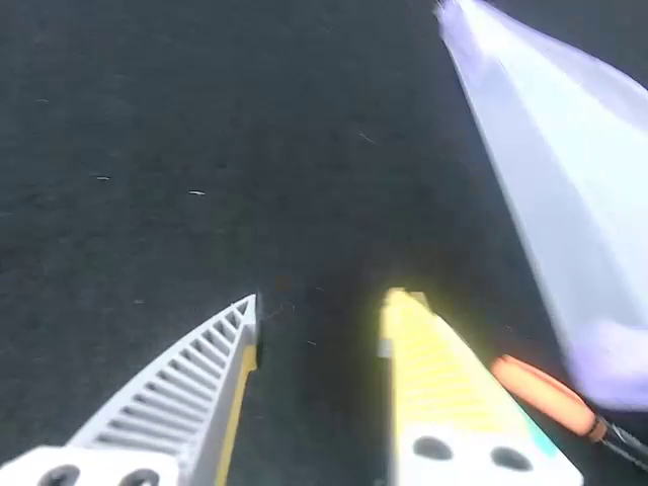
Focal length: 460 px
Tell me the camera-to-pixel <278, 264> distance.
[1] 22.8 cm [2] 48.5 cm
[1] 22.8 cm
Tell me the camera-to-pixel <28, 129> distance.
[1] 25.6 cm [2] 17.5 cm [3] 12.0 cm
[1] 25.6 cm
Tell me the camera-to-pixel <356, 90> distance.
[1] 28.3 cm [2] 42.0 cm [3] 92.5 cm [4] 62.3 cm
[1] 28.3 cm
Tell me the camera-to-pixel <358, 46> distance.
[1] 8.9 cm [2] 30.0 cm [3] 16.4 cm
[2] 30.0 cm
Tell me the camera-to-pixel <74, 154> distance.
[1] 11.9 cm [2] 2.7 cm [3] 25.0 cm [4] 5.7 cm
[3] 25.0 cm
